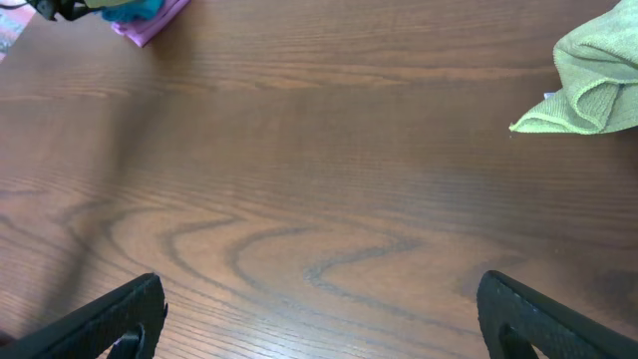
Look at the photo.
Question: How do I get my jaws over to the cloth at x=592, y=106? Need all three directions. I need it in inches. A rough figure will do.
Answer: Move the gripper 9 inches right, 1 inch up and 8 inches forward.

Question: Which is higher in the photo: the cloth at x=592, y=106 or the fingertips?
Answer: In the photo, the cloth at x=592, y=106 appears higher than the fingertips.

